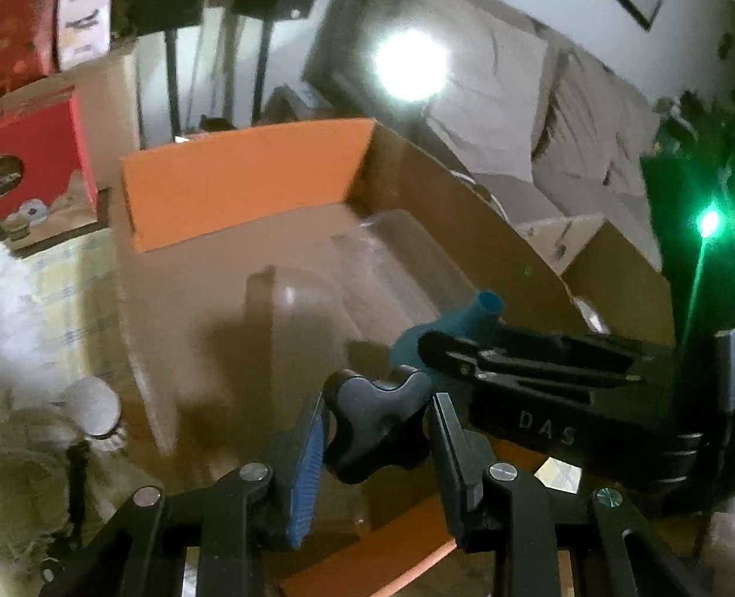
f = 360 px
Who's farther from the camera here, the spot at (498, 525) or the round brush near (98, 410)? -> the round brush near (98, 410)
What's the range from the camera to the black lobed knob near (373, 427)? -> 11.0 cm
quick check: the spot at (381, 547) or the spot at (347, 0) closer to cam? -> the spot at (381, 547)
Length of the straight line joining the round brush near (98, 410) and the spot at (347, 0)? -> 107.6 cm
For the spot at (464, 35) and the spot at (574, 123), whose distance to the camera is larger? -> the spot at (574, 123)
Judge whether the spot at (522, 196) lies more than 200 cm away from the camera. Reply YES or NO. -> NO
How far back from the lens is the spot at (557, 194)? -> 106.7 cm
